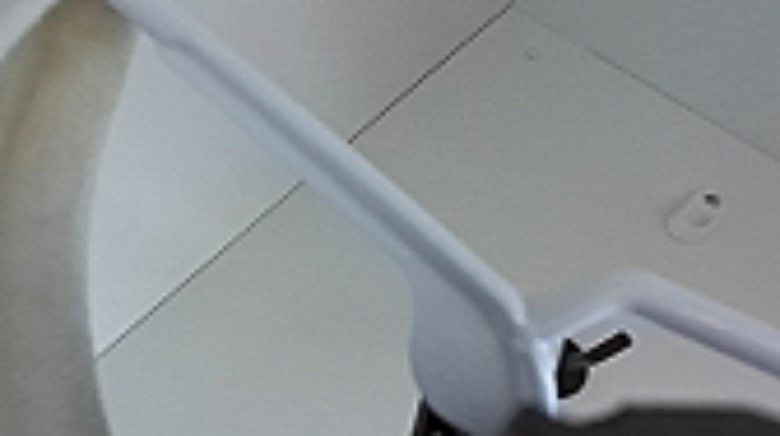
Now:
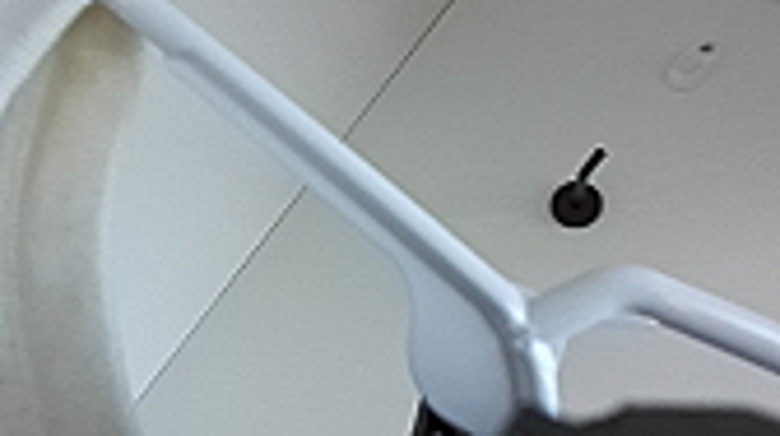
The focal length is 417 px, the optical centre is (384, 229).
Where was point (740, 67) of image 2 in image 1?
[746, 228]
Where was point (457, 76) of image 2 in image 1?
[420, 165]
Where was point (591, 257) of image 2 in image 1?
hidden
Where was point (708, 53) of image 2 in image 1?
[712, 204]
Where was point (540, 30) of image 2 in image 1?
[526, 133]
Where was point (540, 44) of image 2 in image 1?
[524, 149]
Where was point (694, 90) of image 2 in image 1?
[694, 243]
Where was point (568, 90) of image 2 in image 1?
[552, 211]
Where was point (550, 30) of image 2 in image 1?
[537, 135]
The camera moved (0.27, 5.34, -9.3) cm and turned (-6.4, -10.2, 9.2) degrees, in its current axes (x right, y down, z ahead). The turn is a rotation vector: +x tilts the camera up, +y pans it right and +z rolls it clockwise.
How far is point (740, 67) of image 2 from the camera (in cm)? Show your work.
Match in image 1: (746, 228)
Lens distortion: small
Without the rotation = (746, 228) rotated by (6.4, 10.2, -9.2) degrees = (899, 98)
Shift in x = 899 - 740 = 159 px
Pixels from centre = 899 - 384 = 515 px
Depth = (focal length * move right - pixels from centre * move ahead) / shift = (417 * 0.27 - 515 * (-9.3)) / 159 = (112.59 - (-4789.5)) / 159 = 4902.09 / 159 = 30.8 cm
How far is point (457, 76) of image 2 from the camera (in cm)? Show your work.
Match in image 1: (420, 165)
Lens distortion: small
Without the rotation = (420, 165) rotated by (6.4, 10.2, -9.2) degrees = (483, 102)
Shift in x = 483 - 457 = 26 px
Pixels from centre = 483 - 384 = 99 px
Depth = (focal length * move right - pixels from centre * move ahead) / shift = (417 * 0.27 - 99 * (-9.3)) / 26 = (112.59 - (-920.7)) / 26 = 1033.29 / 26 = 39.7 cm
